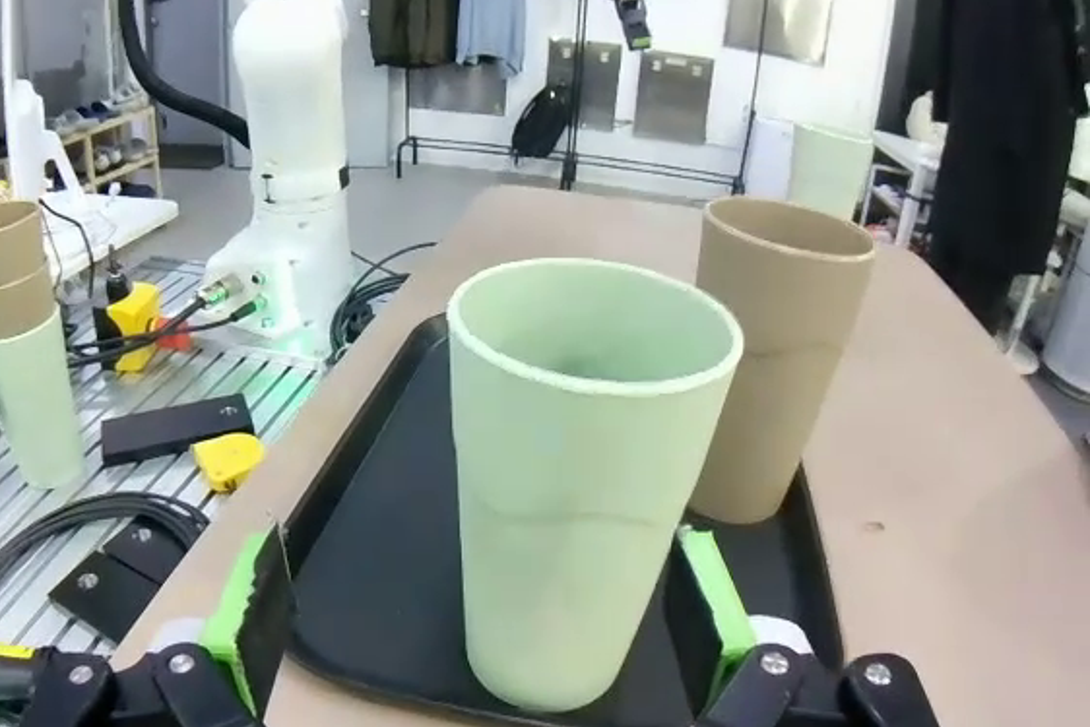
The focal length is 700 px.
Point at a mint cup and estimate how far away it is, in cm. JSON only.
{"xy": [588, 472], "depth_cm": 18.2}
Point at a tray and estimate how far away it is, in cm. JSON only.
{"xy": [373, 530], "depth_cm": 34.3}
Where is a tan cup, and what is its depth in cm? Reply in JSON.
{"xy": [786, 266], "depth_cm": 27.4}
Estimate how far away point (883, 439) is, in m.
0.434
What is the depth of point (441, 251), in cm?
68.4
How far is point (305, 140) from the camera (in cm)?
70.6
